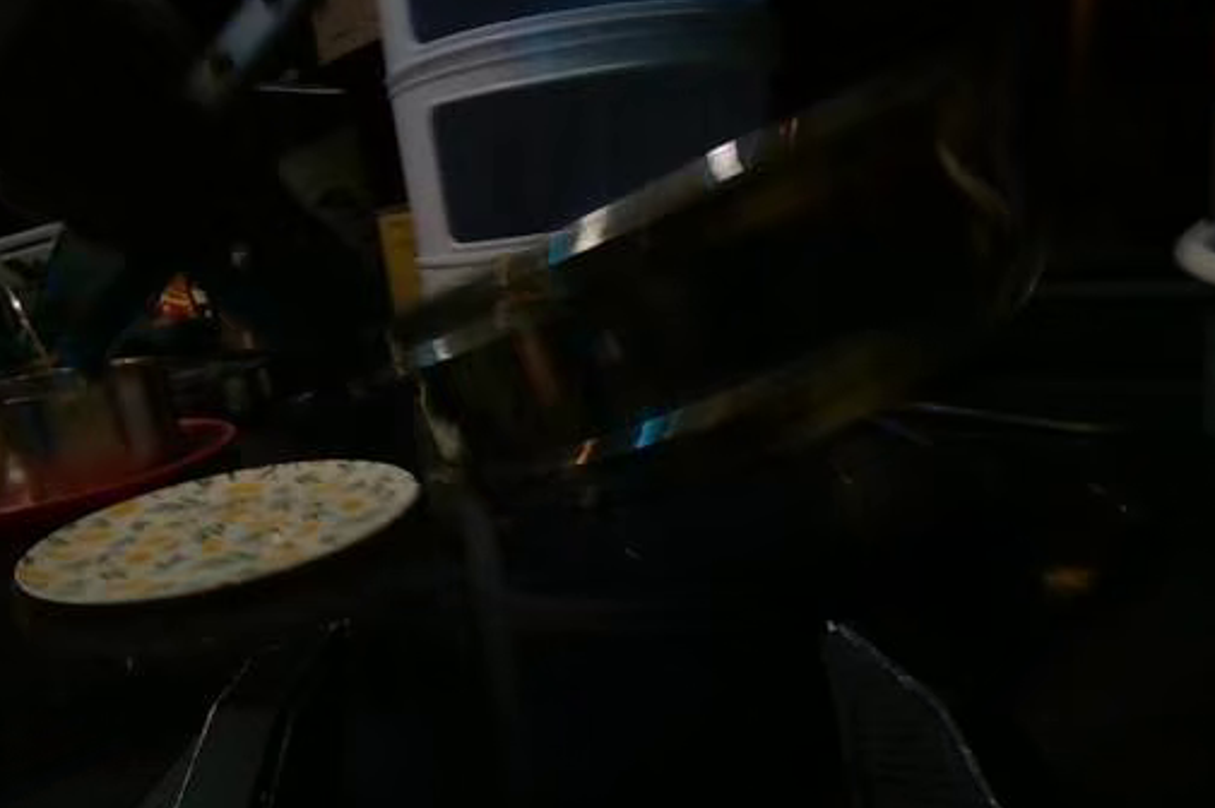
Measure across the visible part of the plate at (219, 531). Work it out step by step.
Real span ≈ 17.2 cm
Opposite edges: (15, 577), (417, 488)
Apparent span = √((417 − 15)² + (577 − 488)²) = 412 px
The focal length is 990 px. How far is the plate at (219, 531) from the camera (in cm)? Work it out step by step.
Depth = focal length × real span ÷ apparent span = 990 × 17.2 ÷ 412 = 41.3 cm
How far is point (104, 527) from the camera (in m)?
0.455
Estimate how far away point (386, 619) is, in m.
0.334
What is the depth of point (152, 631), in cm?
36.2
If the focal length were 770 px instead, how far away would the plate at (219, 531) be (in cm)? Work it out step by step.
Depth = focal length × real span ÷ apparent span = 770 × 17.2 ÷ 412 = 32.1 cm
